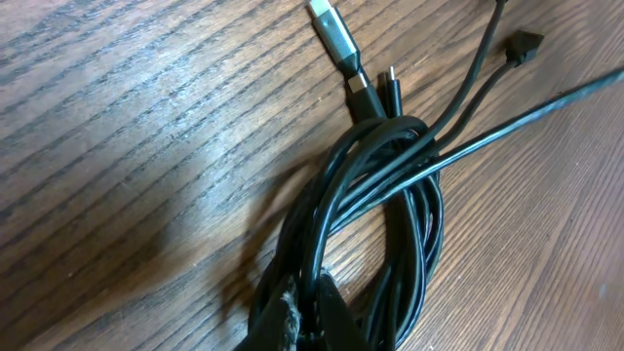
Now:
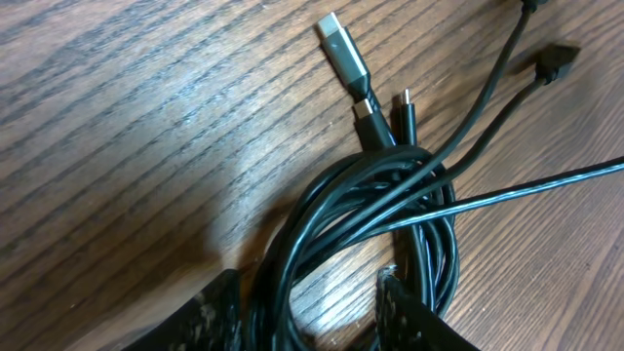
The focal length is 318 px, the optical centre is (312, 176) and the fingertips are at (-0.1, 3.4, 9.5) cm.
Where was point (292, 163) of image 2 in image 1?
[284, 136]
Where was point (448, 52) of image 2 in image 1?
[425, 35]
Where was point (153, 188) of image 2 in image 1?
[150, 157]
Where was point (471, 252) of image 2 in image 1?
[448, 223]
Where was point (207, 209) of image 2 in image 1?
[203, 179]
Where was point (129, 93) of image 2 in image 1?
[123, 61]
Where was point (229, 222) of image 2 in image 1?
[225, 192]
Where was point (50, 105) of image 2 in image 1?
[42, 71]
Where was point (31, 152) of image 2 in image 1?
[24, 118]
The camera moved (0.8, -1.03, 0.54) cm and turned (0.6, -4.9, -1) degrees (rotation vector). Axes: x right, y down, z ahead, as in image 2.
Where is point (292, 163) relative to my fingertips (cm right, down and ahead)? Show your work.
Same point in image 1: (284, 136)
Lens distortion: small
Without the rotation = (284, 136) rotated by (-0.6, 4.9, 1) degrees = (312, 139)
Parallax in y = 139 - 163 = -24 px
Pixels from centre = 139 - 176 = -37 px
Depth = (focal length · move down - pixels from centre · move ahead) / parallax = (318 · (-1.03) - (-37) · 0.54) / (-24) = (-327.54 - (-19.98)) / (-24) = -307.56 / (-24) = 12.8 cm
Right of the camera = (x - centre x) · depth / focal length = (292 - 312) · 12.8 / 318 = -0.8 cm
Down from the camera = (y - centre y) · depth / focal length = (163 - 176) · 12.8 / 318 = -0.5 cm
From the fingertips = (right, down, depth) - fingertips = (-0.8, -0.5, 12.8) - (-0.1, 3.4, 9.5) = (-0.7, -3.9, 3.3) cm
Between the fingers? no
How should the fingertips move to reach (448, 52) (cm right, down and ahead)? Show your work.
Same point in image 1: (425, 35)
Lens distortion: small
Without the rotation = (425, 35) rotated by (-0.6, 4.9, 1) degrees = (459, 36)
Parallax in y = 36 - 52 = -16 px
Pixels from centre = 36 - 176 = -140 px
Depth = (focal length · move down - pixels from centre · move ahead) / parallax = (318 · (-1.03) - (-140) · 0.54) / (-16) = (-327.54 - (-75.6)) / (-16) = -251.94 / (-16) = 15.7 cm
Right of the camera = (x - centre x) · depth / focal length = (448 - 312) · 15.7 / 318 = 6.7 cm
Down from the camera = (y - centre y) · depth / focal length = (52 - 176) · 15.7 / 318 = -6.1 cm
From the fingertips = (right, down, depth) - fingertips = (6.7, -6.1, 15.7) - (-0.1, 3.4, 9.5) = (6.8, -9.5, 6.2) cm
Between the fingers? no
